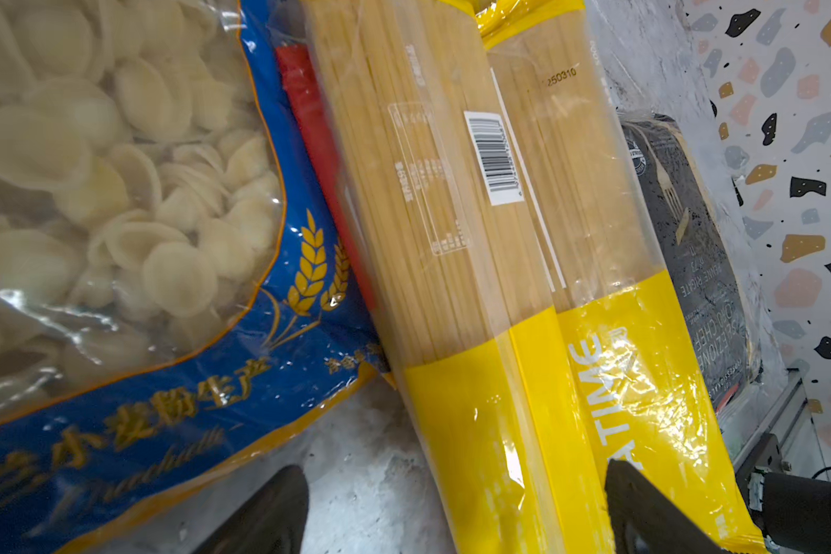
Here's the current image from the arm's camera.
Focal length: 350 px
closest to fingertips? the yellow spaghetti pack seen at 648,414 / the Orecchiette bag seen at 166,323
The Orecchiette bag
